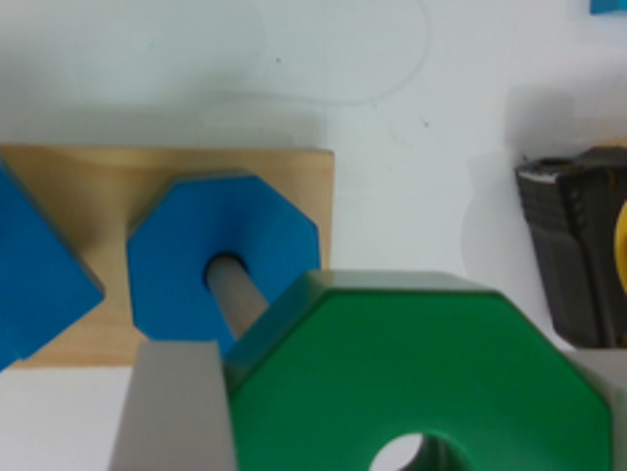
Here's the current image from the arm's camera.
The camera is 33.5 cm above the tabletop.
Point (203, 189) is 4.8 cm above the tabletop.
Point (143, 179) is 1.8 cm above the tabletop.
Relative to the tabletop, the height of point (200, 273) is 4.8 cm.
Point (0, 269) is 5.7 cm above the tabletop.
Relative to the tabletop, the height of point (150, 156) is 1.8 cm.
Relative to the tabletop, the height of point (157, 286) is 4.7 cm.
